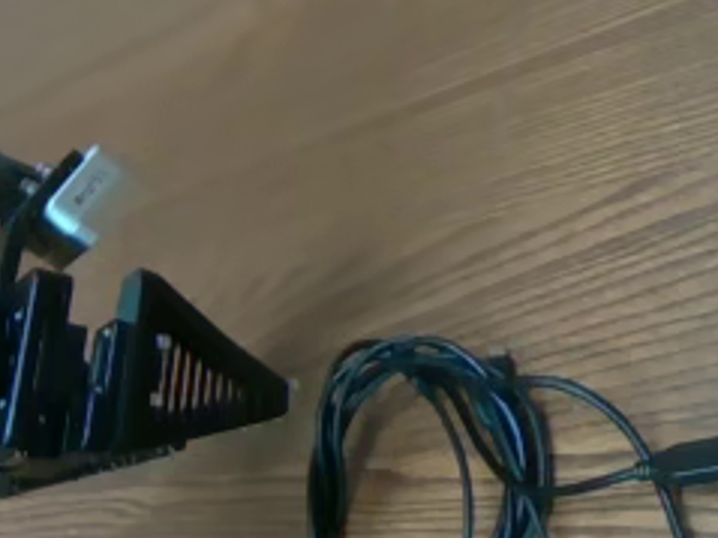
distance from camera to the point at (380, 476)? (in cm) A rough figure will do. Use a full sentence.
From where the picture was taken, the point at (380, 476) is about 48 centimetres away.

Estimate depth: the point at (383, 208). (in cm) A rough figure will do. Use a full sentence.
The range from the camera to the point at (383, 208) is 56 centimetres.

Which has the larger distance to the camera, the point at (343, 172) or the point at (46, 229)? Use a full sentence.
Between the point at (343, 172) and the point at (46, 229), the object deeper in the scene is the point at (343, 172).

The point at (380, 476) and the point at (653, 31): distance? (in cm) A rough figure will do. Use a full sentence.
The distance from the point at (380, 476) to the point at (653, 31) is 26 centimetres.

